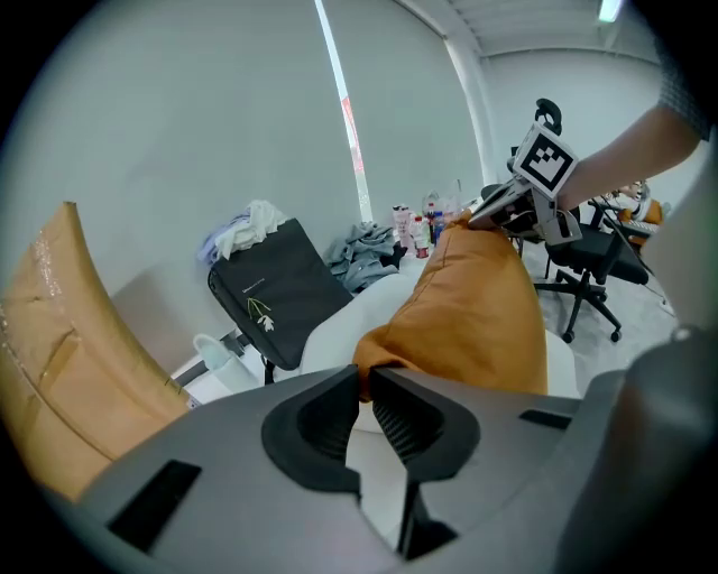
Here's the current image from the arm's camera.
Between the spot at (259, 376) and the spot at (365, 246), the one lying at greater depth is the spot at (365, 246).
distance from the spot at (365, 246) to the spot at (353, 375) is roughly 615 millimeters
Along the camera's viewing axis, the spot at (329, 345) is 314 millimeters out.
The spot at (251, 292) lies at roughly 401 millimeters from the camera.
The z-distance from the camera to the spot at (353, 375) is 95 millimeters.
